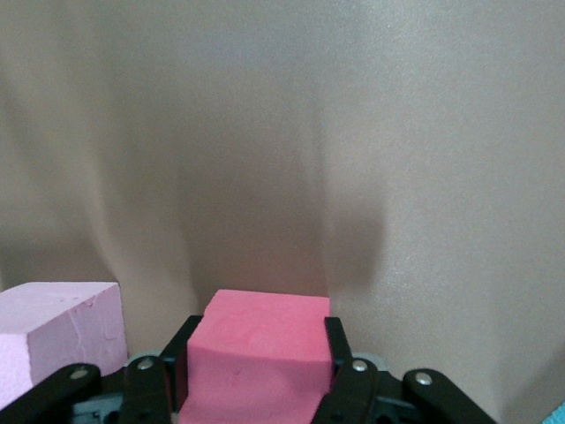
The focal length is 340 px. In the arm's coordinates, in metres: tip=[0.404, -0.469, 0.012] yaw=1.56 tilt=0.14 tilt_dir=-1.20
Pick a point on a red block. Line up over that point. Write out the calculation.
Red block: pixel (256, 349)
Where the gripper would land: (263, 345)
Gap right in the picture ≈ 0.005 m, after correcting for the viewing angle (in raw pixels, the point is left of the landing spot)
Gap up in the picture ≈ 0.016 m
Picture right, in the arm's axes = (cos(yaw), sin(yaw)) = (cos(1.56), sin(1.56)) = (0.011, 1.000)
Picture up, in the arm's axes = (-sin(yaw), cos(yaw)) = (-1.000, 0.011)
Move = gap right × picture right + gap up × picture up = 0.005 × (0.011, 1.000) + 0.016 × (-1.000, 0.011) = (-0.016, 0.005) m
Goal = tip + move = (0.404, -0.469) + (-0.016, 0.005) = (0.388, -0.464) m
Length of the move = √((-0.016)² + 0.005²) = 0.017 m
Lined up already (within 0.02 m)? 0.017 < 0.02, so yes
